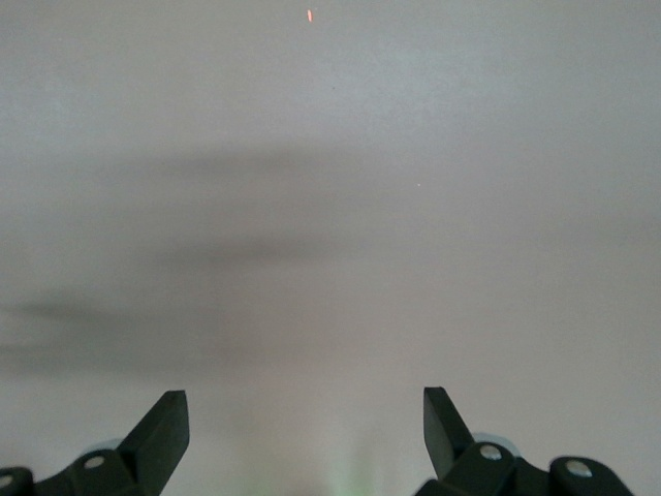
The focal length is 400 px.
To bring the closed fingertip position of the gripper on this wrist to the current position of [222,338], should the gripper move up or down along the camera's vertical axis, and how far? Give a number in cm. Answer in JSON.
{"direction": "down", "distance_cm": 6.5}

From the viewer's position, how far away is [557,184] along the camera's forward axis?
498mm

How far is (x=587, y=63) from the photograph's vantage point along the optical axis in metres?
0.455

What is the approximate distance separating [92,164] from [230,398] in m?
0.370

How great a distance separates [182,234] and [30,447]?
440mm

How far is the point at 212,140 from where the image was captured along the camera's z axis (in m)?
0.478

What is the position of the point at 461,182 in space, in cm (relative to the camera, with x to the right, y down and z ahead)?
(15.9, -8.4, 49.6)

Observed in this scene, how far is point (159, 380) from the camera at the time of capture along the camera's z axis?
58.1 cm

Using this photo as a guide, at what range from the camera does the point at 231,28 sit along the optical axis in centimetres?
44.2

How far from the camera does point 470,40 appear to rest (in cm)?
44.7

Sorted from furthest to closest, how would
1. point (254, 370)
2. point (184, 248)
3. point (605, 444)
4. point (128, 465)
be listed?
1. point (605, 444)
2. point (254, 370)
3. point (184, 248)
4. point (128, 465)

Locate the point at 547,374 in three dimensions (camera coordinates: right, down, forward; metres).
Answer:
(0.316, 0.184, 0.584)

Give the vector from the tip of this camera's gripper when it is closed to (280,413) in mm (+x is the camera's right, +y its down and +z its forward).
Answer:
(-69, 188, 437)

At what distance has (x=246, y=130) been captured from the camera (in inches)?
18.70

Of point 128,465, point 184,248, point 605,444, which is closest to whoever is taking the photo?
point 128,465

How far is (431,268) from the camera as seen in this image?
0.531 meters

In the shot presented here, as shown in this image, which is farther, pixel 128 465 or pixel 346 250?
pixel 346 250

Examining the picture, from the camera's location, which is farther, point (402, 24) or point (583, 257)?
point (583, 257)

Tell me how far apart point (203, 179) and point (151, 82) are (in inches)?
4.84

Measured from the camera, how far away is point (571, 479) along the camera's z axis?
9.2cm

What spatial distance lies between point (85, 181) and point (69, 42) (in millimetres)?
155

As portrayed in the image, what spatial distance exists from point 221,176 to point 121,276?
0.645 feet

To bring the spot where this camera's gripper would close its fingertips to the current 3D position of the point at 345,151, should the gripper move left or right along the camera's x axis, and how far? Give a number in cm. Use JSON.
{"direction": "right", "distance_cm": 2.6}

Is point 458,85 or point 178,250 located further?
point 178,250

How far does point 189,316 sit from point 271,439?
0.772ft

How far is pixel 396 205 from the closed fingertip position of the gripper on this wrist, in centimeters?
37.1

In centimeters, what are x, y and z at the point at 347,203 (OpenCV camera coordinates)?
(1.8, -5.8, 50.3)
